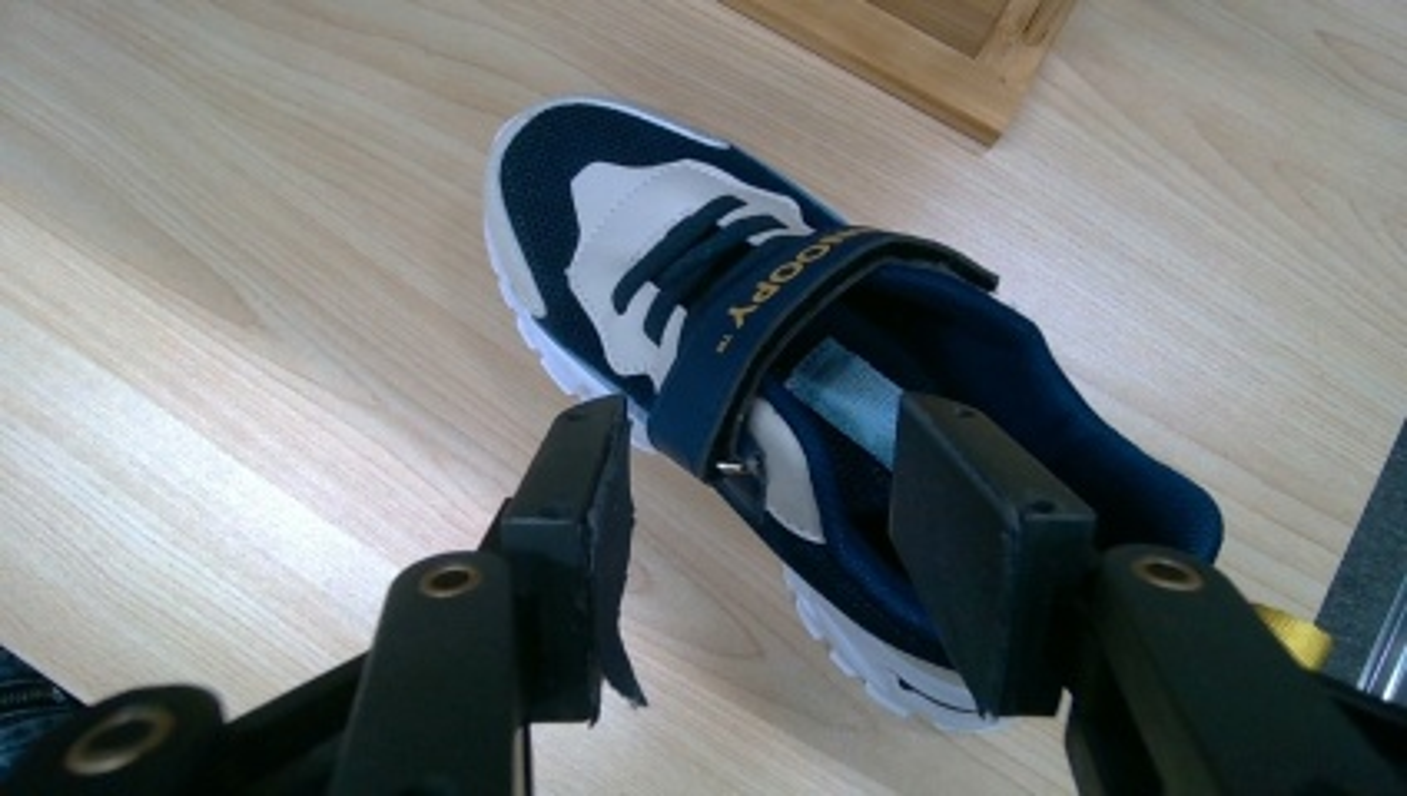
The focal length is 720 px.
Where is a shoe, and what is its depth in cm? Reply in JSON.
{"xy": [628, 273], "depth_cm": 18.1}
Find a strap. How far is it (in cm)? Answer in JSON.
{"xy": [788, 283], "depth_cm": 14.2}
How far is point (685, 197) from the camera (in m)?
0.188
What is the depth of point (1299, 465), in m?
0.231
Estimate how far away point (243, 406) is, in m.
0.232
